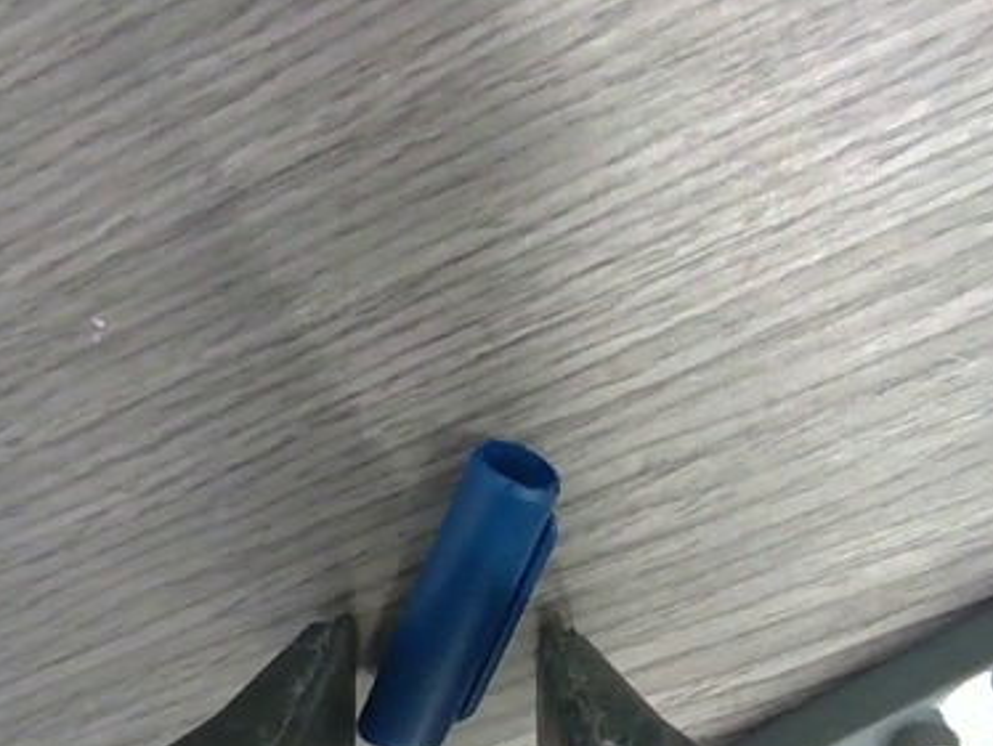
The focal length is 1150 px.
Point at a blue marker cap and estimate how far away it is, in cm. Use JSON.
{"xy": [497, 532], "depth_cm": 13.3}
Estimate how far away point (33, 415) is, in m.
0.133
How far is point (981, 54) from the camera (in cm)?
11.3
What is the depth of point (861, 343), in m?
0.129
